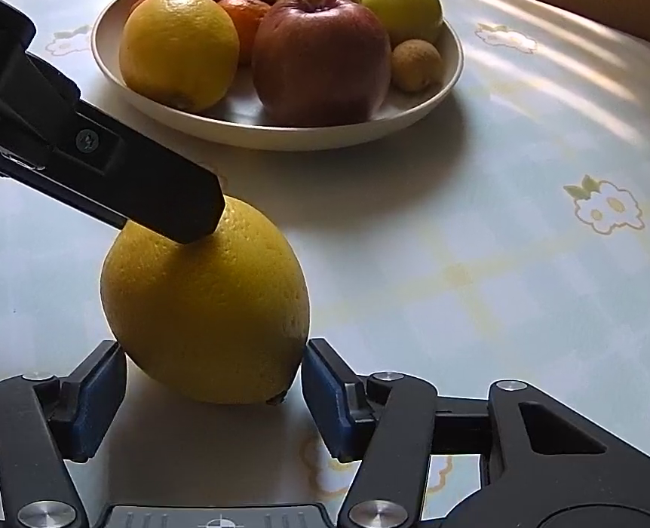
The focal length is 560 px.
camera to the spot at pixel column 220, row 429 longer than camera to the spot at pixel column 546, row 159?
No

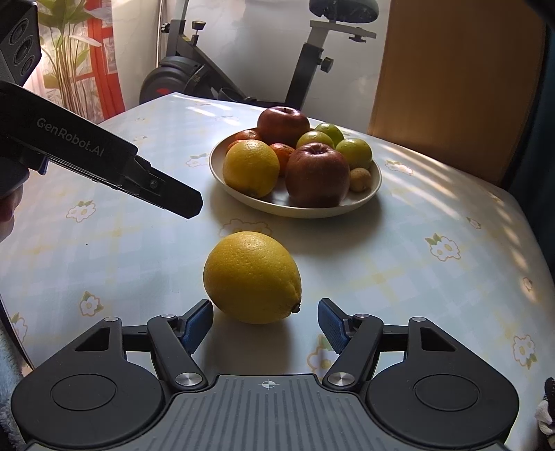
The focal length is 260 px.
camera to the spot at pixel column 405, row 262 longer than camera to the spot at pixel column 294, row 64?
No

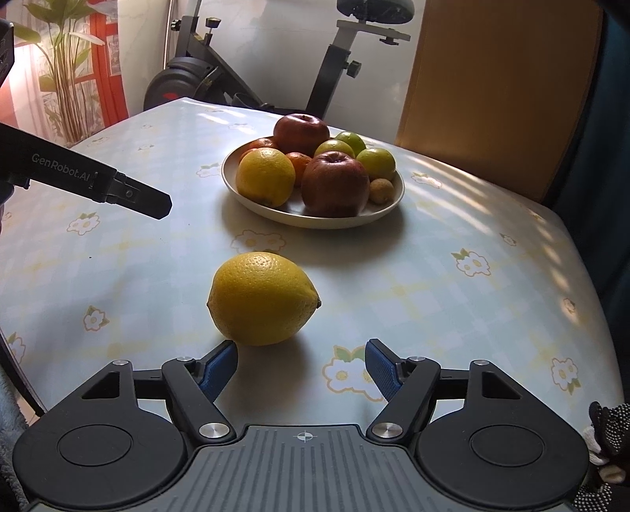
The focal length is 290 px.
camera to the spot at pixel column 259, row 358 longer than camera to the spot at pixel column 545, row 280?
No

